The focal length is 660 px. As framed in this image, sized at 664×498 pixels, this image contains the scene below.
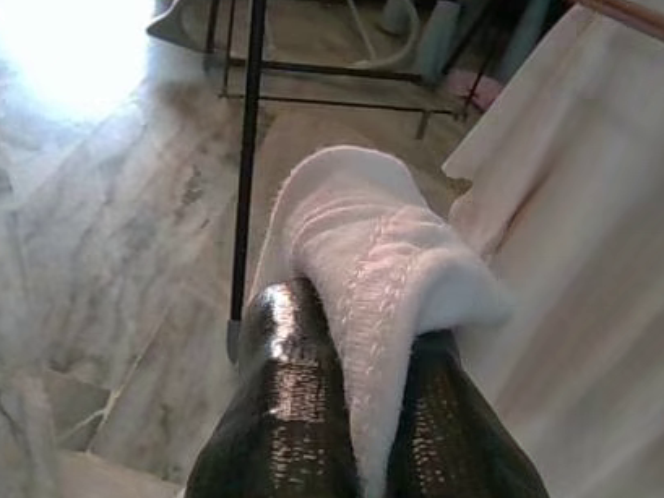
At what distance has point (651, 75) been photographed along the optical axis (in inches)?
16.35

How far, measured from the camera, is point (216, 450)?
0.060 m

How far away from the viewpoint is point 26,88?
4.132 feet

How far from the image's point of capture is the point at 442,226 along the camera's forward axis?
0.264 ft

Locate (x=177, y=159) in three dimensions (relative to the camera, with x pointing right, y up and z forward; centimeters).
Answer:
(-28.8, 16.5, 120.4)

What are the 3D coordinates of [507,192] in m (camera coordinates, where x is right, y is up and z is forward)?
(0.129, 0.042, 0.492)

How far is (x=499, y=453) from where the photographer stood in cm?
5.9

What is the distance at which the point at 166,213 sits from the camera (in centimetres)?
109.7

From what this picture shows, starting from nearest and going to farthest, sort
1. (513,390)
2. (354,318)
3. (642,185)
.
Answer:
(354,318) < (642,185) < (513,390)

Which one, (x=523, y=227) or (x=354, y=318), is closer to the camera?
(x=354, y=318)

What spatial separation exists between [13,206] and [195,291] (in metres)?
0.338

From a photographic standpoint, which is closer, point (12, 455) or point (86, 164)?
point (12, 455)

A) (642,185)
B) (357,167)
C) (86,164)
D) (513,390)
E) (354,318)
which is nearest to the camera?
(354,318)

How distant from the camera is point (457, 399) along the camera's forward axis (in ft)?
0.202

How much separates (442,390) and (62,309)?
0.944m

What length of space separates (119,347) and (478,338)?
2.875 feet

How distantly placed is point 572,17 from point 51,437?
722 millimetres

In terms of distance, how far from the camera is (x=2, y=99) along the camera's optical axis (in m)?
1.219

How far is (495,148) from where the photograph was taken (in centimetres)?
49.2

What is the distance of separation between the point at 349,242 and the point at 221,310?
91.8 centimetres

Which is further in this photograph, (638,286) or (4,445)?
(4,445)

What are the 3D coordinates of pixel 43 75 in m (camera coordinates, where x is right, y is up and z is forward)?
(-0.588, 0.353, 1.301)

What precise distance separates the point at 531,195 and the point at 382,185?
16.29 inches
